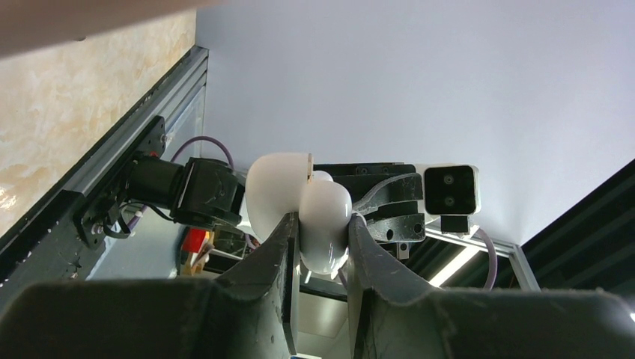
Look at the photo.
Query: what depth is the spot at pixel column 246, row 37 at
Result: approx. 60.2 centimeters
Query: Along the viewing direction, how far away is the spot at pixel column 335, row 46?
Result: approx. 59.8 centimeters
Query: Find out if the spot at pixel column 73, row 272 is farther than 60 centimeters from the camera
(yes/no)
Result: no
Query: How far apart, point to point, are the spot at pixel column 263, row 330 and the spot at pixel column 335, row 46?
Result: approx. 60.6 centimeters
